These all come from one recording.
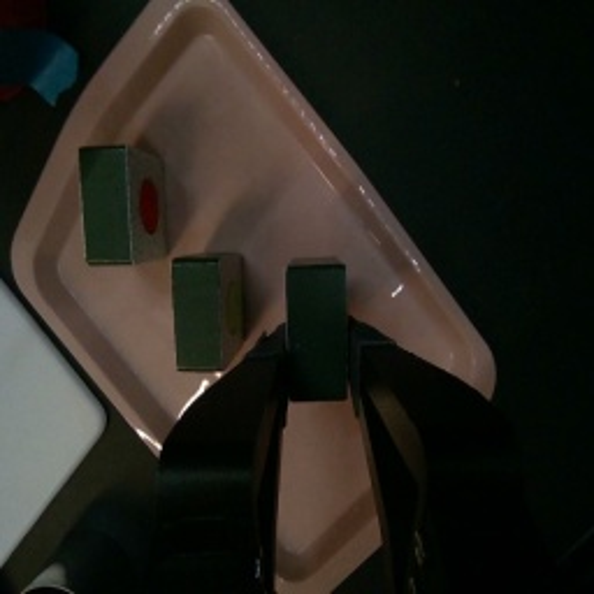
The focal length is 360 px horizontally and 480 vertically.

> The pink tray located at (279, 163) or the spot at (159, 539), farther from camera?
The pink tray located at (279, 163).
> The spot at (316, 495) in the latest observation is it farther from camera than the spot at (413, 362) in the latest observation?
yes
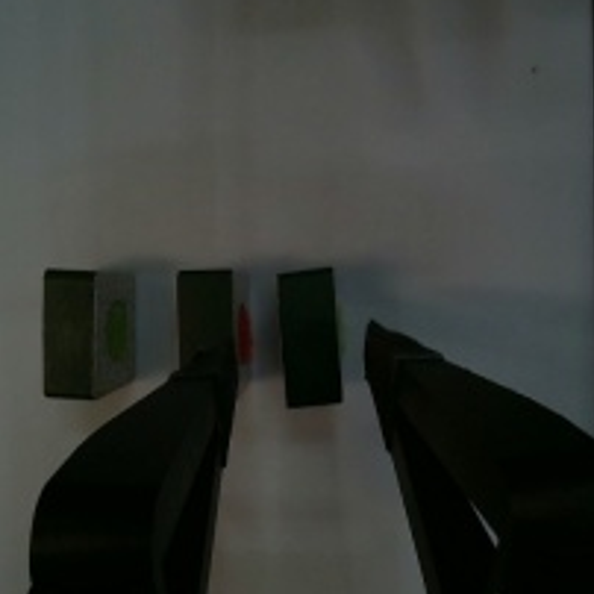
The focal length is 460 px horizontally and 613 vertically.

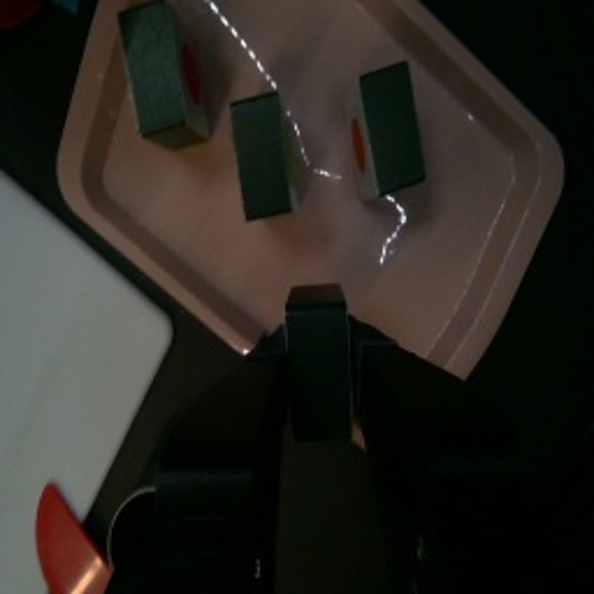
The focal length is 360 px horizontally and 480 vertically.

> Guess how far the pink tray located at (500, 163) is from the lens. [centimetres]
Roughly 17.4 centimetres from the viewpoint.
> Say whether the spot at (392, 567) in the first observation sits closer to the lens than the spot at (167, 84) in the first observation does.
yes
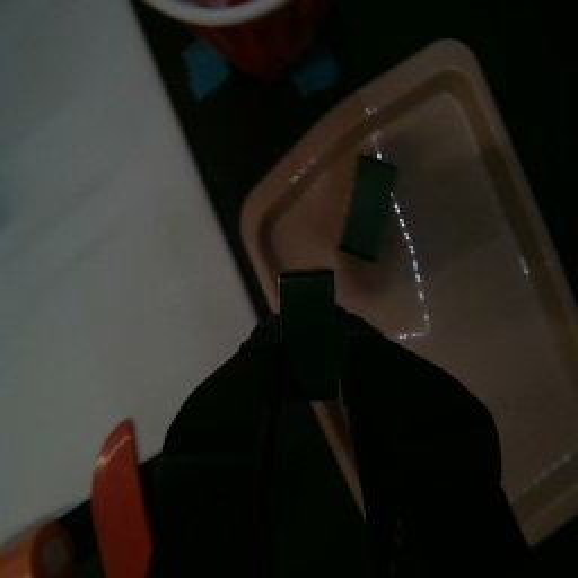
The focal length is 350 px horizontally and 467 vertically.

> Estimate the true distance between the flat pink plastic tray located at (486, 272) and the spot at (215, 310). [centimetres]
Somewhere around 16.0 centimetres.
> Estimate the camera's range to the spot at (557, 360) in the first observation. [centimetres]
17.8 centimetres or so.
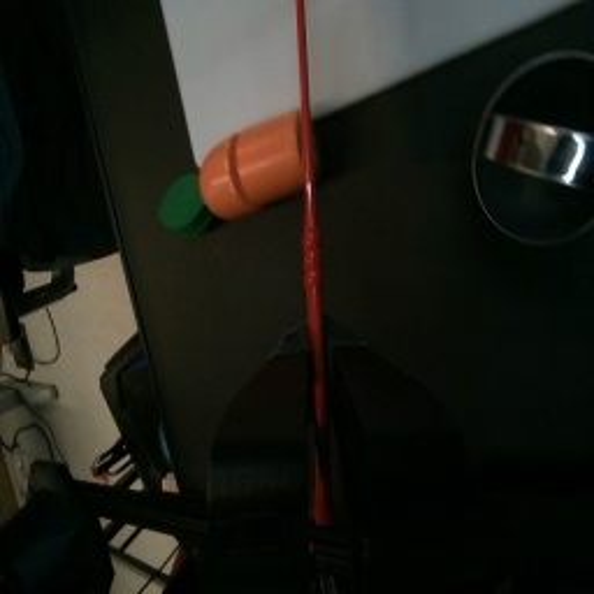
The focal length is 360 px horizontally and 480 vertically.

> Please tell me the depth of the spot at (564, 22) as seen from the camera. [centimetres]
I'd say 17.3 centimetres.
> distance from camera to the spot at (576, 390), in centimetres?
I'd say 20.7 centimetres.
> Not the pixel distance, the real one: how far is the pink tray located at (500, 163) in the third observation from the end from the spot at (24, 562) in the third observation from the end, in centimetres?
It comes to 30.5 centimetres.
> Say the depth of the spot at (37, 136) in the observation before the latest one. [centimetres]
21.8 centimetres or so.
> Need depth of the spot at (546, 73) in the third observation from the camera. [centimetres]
The camera is 17.0 centimetres from the spot at (546, 73) in the third observation.
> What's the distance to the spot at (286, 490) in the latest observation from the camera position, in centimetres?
The depth is 7.0 centimetres.
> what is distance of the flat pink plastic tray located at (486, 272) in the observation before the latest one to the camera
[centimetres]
That's 20.1 centimetres.
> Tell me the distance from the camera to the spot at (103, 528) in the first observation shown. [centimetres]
Maybe 19.8 centimetres.
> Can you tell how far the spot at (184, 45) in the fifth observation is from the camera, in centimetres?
Roughly 27.2 centimetres.
